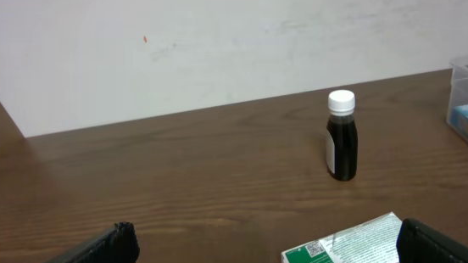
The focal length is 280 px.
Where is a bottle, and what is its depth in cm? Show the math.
Pixel: (342, 140)
Edges: (326, 135), (356, 135)
Apparent span = 356 - 326 = 30 px
Real span ~ 3.5 cm
Depth = focal length * real span / apparent span = 280 * 3.5 / 30 = 32.7 cm
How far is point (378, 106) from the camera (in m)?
0.511
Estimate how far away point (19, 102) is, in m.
0.594
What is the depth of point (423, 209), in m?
0.301
